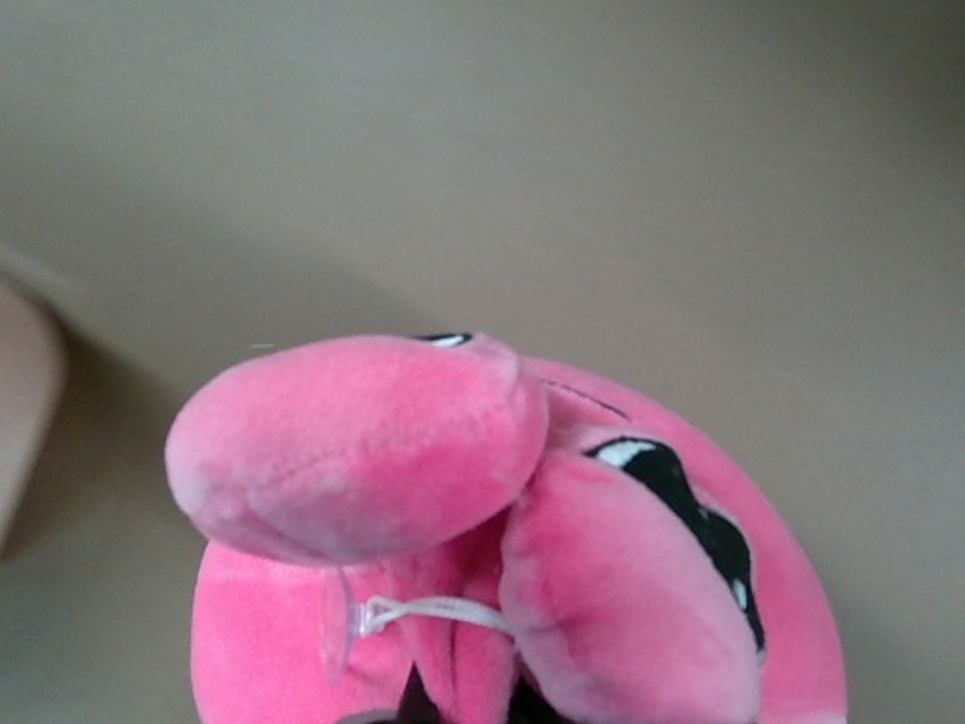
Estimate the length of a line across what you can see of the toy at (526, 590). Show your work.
Real size ~ 15.1 cm
Endpoints: (193, 631), (804, 557)
Apparent size = sqrt((804 - 193)**2 + (631 - 557)**2) = 615 px
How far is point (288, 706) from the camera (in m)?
0.164
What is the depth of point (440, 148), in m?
0.359
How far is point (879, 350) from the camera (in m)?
0.360
